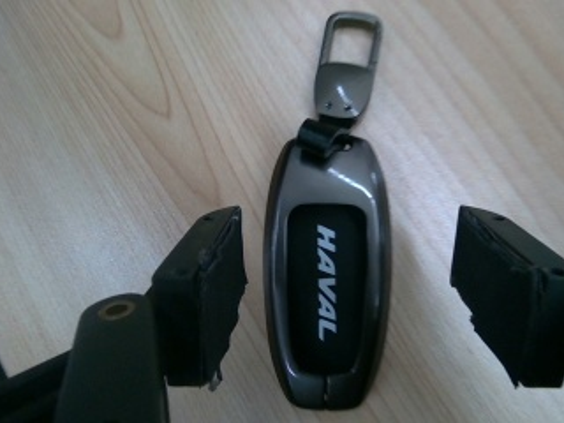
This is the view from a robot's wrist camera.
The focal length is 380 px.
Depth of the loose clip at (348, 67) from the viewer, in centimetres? I'd say 13.5 cm.
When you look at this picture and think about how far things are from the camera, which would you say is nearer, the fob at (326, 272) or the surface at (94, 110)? Should be the fob at (326, 272).
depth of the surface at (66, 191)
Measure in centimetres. Somewhere near 15.4 cm.
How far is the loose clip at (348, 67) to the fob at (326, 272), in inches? Somewhere around 2.9 in.
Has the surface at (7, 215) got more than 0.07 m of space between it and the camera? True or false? True.
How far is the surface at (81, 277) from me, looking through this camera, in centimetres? The depth is 15.0 cm.
